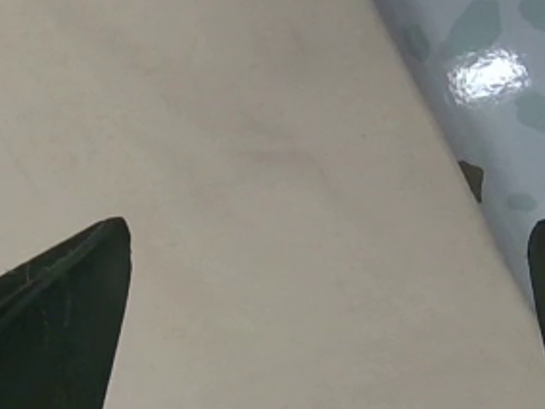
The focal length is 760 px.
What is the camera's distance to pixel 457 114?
0.749 feet

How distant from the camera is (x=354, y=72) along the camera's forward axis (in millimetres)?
227

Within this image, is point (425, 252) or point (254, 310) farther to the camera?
point (254, 310)

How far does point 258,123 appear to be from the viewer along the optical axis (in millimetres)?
245

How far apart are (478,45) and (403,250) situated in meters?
0.077

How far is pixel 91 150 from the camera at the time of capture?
10.49 inches

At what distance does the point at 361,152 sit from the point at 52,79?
0.346ft

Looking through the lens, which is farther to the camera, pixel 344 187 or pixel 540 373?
pixel 540 373

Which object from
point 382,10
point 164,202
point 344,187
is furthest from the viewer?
point 164,202

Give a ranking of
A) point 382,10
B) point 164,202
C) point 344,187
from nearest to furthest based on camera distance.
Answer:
1. point 382,10
2. point 344,187
3. point 164,202

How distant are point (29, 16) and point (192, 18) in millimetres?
55

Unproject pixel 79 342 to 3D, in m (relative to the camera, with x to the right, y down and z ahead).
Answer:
(-0.030, 0.022, 0.124)

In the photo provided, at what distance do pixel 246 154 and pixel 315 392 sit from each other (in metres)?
0.107

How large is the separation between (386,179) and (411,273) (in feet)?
0.125

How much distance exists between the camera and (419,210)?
0.810 feet

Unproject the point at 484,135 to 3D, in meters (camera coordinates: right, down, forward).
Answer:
(0.066, -0.021, 0.230)

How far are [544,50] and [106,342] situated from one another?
14.7 cm

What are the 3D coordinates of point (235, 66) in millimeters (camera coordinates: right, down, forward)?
(-12, -43, 236)

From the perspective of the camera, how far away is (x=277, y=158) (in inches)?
9.84

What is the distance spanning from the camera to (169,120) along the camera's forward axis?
0.252m

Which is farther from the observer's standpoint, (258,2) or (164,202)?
(164,202)

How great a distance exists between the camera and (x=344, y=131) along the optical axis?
0.782 ft

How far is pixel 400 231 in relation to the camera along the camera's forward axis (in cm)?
25.3
